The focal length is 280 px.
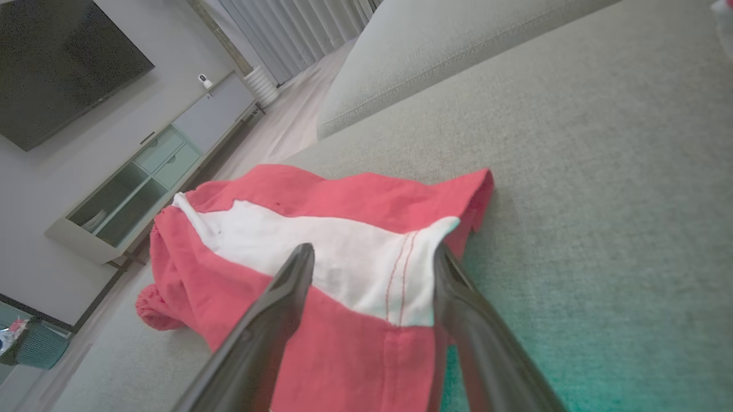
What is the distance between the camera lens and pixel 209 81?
2811mm

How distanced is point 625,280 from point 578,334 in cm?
2.4

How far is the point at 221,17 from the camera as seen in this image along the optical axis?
3138 millimetres

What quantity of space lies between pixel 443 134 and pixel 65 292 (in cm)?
244.1

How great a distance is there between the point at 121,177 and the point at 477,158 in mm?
2394

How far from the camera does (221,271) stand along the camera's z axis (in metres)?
0.159

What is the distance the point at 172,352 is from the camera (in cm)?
22.0

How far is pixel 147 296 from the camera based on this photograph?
0.704 ft

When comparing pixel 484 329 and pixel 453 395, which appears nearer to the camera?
pixel 484 329

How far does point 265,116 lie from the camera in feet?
9.503

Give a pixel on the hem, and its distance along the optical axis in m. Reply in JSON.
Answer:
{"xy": [395, 274], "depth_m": 0.106}

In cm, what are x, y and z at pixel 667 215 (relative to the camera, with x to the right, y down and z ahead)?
(10.5, -0.5, 9.4)

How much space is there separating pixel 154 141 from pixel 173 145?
0.428 feet

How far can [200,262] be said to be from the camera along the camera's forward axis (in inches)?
6.89

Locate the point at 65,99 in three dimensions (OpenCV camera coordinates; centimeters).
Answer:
(-200.9, -86.6, 176.8)

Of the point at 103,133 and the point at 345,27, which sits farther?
the point at 345,27

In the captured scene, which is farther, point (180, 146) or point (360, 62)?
point (180, 146)

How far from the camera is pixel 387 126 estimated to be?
0.271m
